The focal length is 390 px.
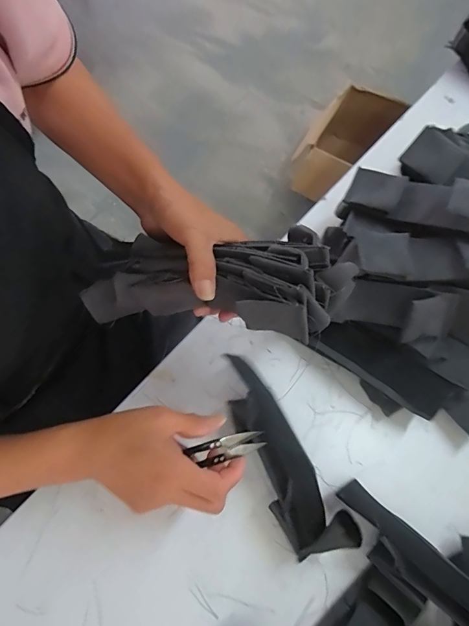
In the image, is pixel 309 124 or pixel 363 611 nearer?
pixel 363 611

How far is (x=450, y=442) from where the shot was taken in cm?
40.6

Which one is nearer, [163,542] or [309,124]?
[163,542]

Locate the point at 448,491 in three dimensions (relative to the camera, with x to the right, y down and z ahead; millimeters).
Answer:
(214, 179, 388)

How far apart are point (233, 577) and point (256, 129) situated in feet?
5.768

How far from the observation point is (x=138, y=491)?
29.0 centimetres

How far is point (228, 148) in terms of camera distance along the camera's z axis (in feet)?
5.831

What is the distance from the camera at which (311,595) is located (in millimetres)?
346

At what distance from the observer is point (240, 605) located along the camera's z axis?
0.341m

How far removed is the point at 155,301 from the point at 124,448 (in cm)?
11.5

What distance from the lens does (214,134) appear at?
1.877 meters

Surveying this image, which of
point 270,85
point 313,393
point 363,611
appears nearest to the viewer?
point 363,611

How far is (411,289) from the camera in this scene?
1.215 feet

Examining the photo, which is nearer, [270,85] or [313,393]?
[313,393]

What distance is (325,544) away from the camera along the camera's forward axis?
0.321 meters

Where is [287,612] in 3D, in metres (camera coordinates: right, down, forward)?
(0.046, 0.263, 0.340)

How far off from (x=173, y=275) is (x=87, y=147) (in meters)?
0.140

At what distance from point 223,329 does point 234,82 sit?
1997mm

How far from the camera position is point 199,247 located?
0.286 m

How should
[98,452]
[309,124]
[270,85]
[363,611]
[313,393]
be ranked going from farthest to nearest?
[270,85] > [309,124] > [313,393] > [363,611] > [98,452]

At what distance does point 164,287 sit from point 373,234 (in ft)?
0.678

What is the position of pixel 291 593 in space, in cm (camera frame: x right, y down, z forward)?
(5.1, 25.1, 34.7)

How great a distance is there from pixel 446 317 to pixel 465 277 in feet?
0.135
